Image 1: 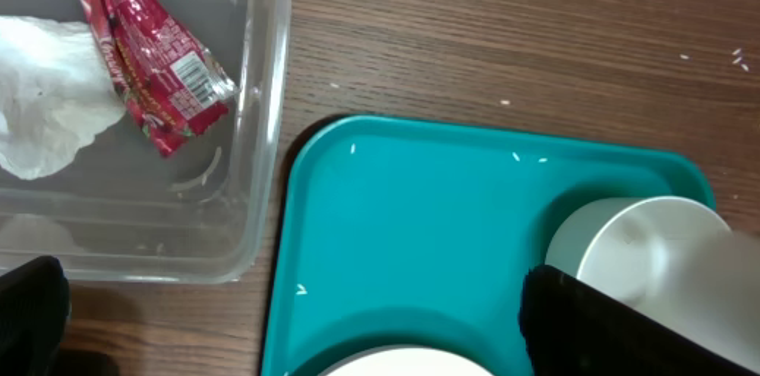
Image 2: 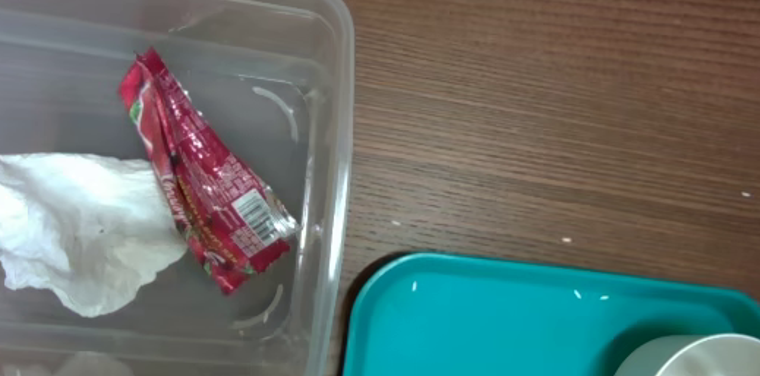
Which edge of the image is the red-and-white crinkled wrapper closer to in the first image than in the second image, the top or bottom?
Top
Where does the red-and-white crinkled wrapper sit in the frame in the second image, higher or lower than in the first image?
Lower
